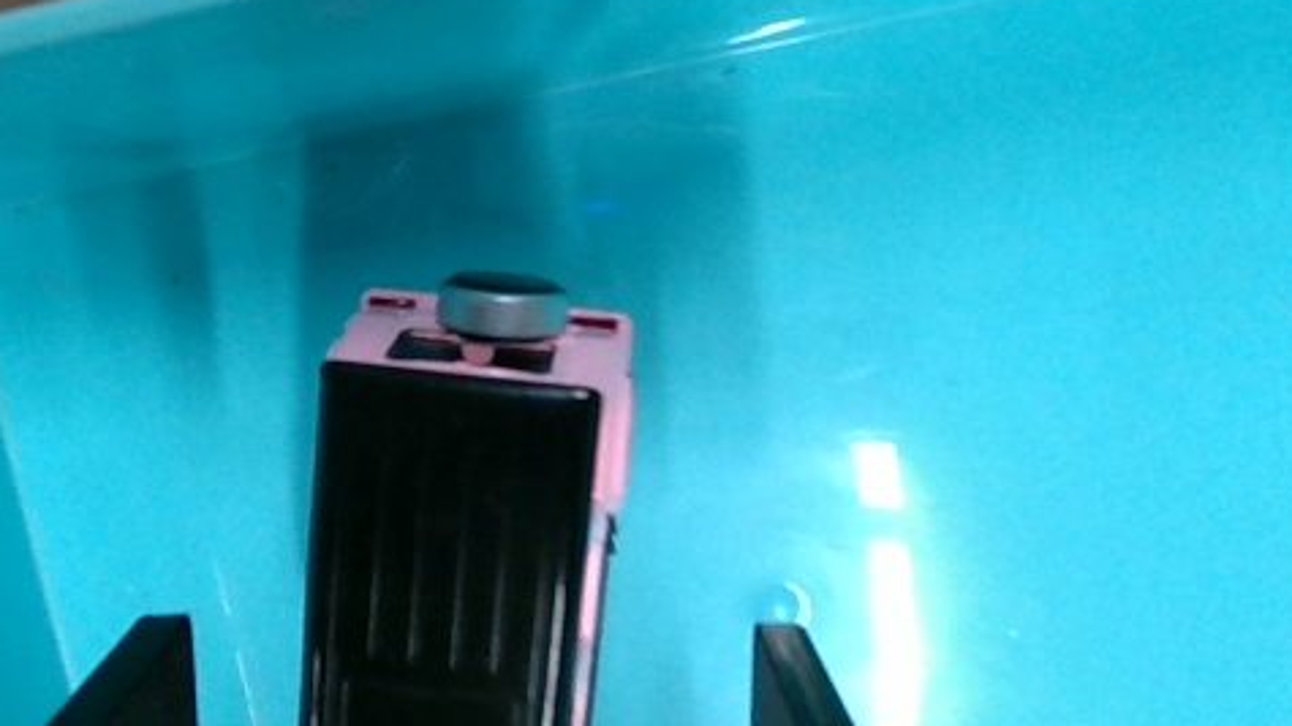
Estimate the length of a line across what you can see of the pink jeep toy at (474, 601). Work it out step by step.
Real span ≈ 4.2 cm
Opposite edges: (309, 590), (599, 610)
Apparent span = √((599 - 309)² + (610 - 590)²) = 291 px
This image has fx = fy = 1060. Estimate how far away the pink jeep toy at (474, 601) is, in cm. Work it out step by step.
Depth = focal length × real span / apparent span = 1060 × 4.2 / 291 = 15.3 cm
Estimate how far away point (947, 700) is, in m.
0.208
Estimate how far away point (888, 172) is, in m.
0.197
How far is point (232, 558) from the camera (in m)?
0.214
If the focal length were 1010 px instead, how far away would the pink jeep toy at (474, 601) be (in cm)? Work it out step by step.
Depth = focal length × real span / apparent span = 1010 × 4.2 / 291 = 14.6 cm
